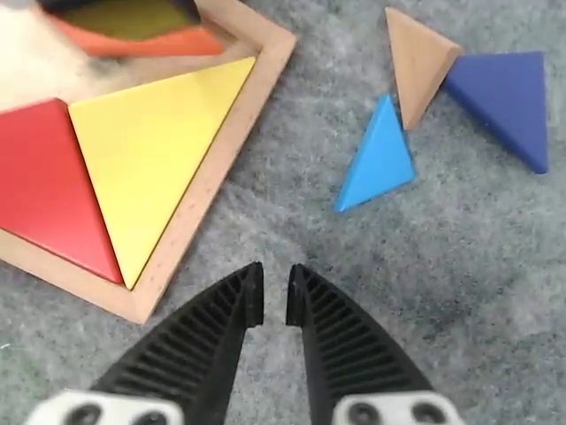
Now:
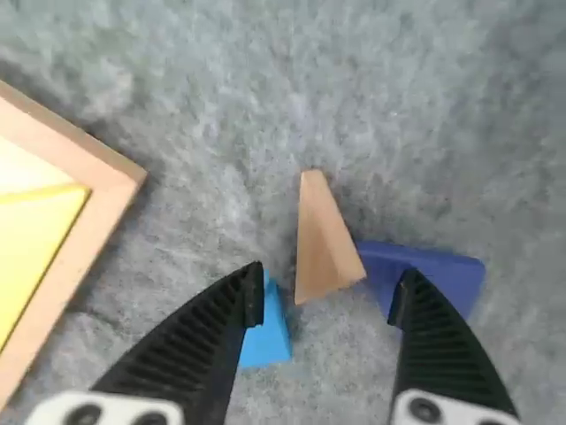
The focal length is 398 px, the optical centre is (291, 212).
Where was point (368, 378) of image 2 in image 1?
[485, 196]
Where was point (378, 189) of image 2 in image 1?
[442, 14]
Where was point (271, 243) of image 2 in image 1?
[374, 73]
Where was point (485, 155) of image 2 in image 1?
out of view
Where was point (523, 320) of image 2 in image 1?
out of view
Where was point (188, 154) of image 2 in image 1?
[299, 10]
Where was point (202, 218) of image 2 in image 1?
[316, 62]
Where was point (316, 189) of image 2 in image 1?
[400, 13]
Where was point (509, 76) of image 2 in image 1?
out of view
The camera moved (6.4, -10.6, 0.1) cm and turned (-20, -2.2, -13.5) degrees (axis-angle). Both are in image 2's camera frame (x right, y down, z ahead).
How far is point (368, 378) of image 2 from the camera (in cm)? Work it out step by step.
Match in image 1: (485, 196)
Lens distortion: small
With the camera's turn undone = (485, 196) rotated by (20, 2.2, 13.5) degrees = (532, 102)
Shift in y = 102 - 378 = -276 px
Pixels from centre = 102 - 212 = -110 px
Depth = (focal length * move down - pixels from centre * move ahead) / shift = (398 * (-10.6) - (-110) * 0.1) / (-276) = (-4218.8 - (-11)) / (-276) = -4207.8 / (-276) = 15.2 cm
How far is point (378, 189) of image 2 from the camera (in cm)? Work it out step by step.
Match in image 1: (442, 14)
Lens distortion: small
With the camera's turn undone = (442, 14) rotated by (20, 2.2, 13.5) degrees = (579, -149)
Shift in y = -149 - 189 = -338 px
Pixels from centre = -149 - 212 = -361 px
Depth = (focal length * move down - pixels from centre * move ahead) / shift = (398 * (-10.6) - (-361) * 0.1) / (-338) = (-4218.8 - (-36.1)) / (-338) = -4182.7 / (-338) = 12.4 cm
